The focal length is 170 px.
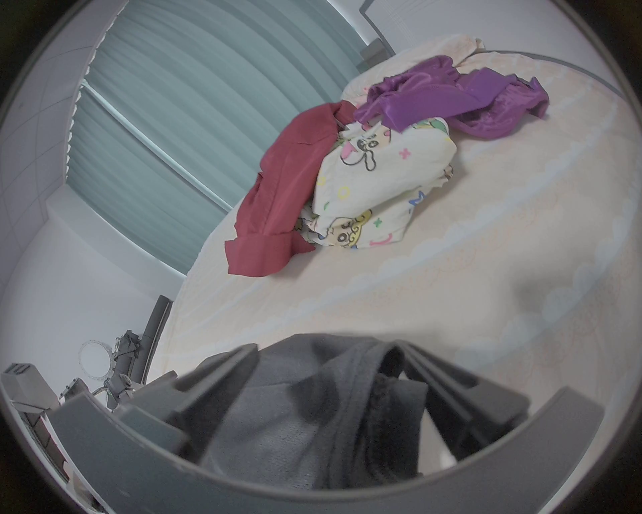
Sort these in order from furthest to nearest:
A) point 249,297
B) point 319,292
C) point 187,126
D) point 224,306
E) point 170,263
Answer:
point 170,263 > point 187,126 > point 224,306 > point 249,297 > point 319,292

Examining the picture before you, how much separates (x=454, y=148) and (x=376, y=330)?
5.85 inches

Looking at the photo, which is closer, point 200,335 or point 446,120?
point 446,120

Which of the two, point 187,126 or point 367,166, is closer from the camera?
point 367,166

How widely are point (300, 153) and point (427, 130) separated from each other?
0.490 feet

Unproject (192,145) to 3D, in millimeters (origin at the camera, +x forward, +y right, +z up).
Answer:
(1090, -1077, 942)

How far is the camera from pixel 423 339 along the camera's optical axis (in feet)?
0.29

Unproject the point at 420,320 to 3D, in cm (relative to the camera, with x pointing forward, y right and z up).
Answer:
(9.6, 6.3, -4.0)

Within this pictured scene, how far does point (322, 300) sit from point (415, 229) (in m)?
0.10

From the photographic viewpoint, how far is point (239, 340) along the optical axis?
0.21 meters

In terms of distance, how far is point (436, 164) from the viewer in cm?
10.2

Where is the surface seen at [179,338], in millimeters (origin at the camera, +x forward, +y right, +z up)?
(476, -505, -288)

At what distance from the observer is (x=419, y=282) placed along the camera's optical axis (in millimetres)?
109

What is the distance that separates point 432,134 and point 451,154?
22 mm

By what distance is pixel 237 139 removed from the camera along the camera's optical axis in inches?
44.79

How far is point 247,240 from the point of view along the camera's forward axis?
6.60 inches

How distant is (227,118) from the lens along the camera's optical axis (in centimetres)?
100.4

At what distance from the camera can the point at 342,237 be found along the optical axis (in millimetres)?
166

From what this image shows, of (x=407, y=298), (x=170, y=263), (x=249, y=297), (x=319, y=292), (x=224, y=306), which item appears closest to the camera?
(x=407, y=298)

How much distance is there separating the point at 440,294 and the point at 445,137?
0.11 metres

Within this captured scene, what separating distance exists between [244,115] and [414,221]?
4.952ft

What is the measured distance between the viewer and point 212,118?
97.6cm

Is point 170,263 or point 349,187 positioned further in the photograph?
point 170,263
